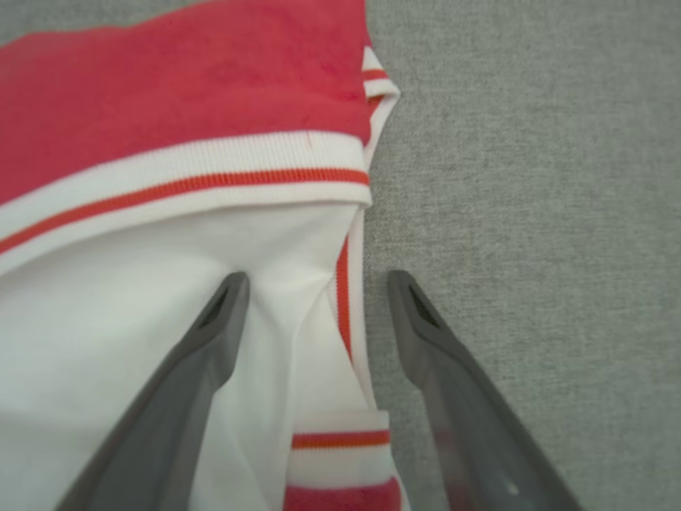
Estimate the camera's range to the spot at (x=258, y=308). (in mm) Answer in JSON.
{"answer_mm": 97}
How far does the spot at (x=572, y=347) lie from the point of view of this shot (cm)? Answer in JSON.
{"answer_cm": 11.3}
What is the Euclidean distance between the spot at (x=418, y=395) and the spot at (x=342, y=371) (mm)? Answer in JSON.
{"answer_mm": 25}
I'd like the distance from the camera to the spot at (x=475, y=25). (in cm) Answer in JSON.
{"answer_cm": 12.1}
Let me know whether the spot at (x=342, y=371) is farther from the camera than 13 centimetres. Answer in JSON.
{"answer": false}
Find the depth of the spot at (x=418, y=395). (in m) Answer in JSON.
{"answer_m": 0.104}
